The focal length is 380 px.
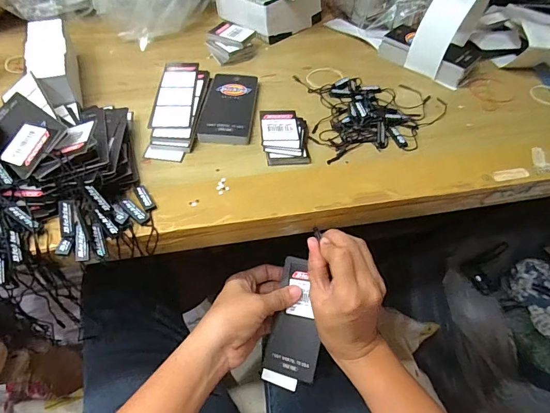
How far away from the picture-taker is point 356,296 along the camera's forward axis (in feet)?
0.965

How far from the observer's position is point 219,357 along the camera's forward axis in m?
0.308

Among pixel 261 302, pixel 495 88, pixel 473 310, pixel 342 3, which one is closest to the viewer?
pixel 261 302

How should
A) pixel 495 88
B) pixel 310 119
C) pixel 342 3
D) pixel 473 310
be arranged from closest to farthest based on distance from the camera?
pixel 310 119 → pixel 495 88 → pixel 342 3 → pixel 473 310

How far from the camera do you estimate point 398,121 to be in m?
0.400

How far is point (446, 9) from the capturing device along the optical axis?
1.429 feet

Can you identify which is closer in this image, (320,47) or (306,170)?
(306,170)

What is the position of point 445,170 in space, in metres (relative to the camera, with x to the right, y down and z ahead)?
(0.163, -0.034, 0.365)

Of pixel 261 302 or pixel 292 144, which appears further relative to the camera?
pixel 292 144

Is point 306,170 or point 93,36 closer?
point 306,170

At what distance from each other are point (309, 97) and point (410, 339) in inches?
17.62

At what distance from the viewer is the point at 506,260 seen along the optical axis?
84.5 cm

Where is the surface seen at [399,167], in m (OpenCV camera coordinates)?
(0.118, -0.037, 0.362)

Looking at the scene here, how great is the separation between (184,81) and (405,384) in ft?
1.190

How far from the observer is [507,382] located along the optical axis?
2.265 ft

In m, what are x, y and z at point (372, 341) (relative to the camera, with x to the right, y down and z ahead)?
(0.084, 0.116, 0.328)

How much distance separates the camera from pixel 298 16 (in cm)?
51.5

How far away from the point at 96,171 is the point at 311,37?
0.356 meters

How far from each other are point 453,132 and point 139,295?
41.4 centimetres

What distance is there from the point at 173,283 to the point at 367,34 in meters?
0.448

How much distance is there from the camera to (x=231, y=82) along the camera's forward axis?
429 mm

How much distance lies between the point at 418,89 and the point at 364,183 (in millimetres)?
178

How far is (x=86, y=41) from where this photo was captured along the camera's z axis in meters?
0.482
